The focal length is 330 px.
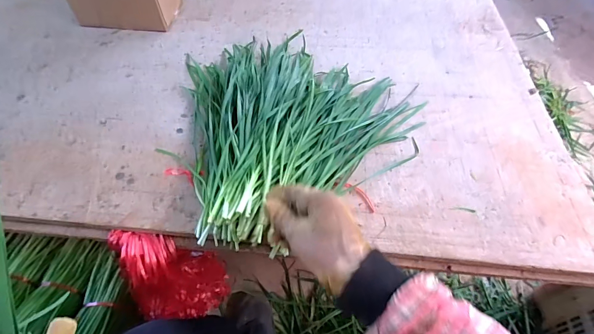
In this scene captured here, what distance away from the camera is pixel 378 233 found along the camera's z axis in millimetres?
435

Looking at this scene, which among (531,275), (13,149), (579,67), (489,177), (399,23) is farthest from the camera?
(579,67)

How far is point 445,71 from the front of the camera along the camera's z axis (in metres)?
0.64

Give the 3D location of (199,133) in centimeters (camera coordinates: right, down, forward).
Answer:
(-16.1, -5.6, 54.6)

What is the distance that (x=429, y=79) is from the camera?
24.59 inches

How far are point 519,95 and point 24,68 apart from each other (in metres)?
0.96

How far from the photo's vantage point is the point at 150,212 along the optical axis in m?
0.46

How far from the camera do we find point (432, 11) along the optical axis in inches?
30.67

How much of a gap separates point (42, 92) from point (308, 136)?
54.1 centimetres

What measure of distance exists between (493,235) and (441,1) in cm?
62.9

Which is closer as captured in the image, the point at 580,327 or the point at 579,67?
the point at 580,327

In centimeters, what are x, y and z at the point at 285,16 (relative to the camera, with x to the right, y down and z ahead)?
(-2.8, -35.5, 78.1)

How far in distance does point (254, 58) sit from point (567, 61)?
1303mm

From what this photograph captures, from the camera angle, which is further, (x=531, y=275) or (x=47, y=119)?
(x=47, y=119)

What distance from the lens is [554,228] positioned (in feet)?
1.42

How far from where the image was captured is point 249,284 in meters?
0.78

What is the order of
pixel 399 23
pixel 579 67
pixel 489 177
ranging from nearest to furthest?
pixel 489 177
pixel 399 23
pixel 579 67

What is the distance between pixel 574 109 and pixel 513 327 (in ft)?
2.71

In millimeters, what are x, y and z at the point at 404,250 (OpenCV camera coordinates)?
(137, 107, 420)

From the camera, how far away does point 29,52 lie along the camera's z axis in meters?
0.71

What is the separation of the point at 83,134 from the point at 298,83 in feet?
1.24

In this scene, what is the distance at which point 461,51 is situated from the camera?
66.7cm

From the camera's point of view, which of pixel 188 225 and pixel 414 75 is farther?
pixel 414 75
